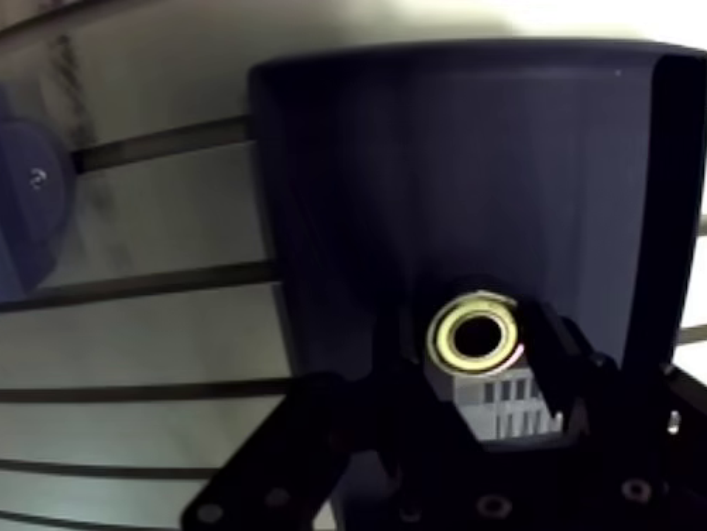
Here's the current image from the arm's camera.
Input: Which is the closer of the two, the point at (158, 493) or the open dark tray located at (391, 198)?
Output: the open dark tray located at (391, 198)
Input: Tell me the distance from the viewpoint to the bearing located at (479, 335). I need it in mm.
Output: The camera is 179 mm from the bearing located at (479, 335).
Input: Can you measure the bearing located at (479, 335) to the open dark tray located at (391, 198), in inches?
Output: Around 2.2 in, point to point.
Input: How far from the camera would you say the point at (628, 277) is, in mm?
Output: The depth is 173 mm.
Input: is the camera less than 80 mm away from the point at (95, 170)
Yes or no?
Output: No
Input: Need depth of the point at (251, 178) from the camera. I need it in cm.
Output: Roughly 17.0 cm from the viewpoint.
